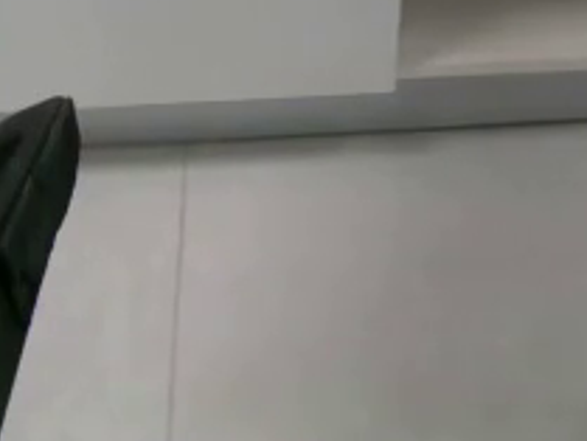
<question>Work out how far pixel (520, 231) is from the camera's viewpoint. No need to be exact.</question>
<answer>Roughly 88 centimetres</answer>
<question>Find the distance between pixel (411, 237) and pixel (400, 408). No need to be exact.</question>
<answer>Roughly 18 centimetres</answer>
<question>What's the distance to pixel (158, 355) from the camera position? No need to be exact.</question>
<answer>Roughly 83 centimetres</answer>
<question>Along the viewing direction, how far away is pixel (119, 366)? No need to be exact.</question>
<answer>Roughly 83 centimetres</answer>
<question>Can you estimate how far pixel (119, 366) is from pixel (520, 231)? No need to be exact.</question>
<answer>Roughly 39 centimetres</answer>
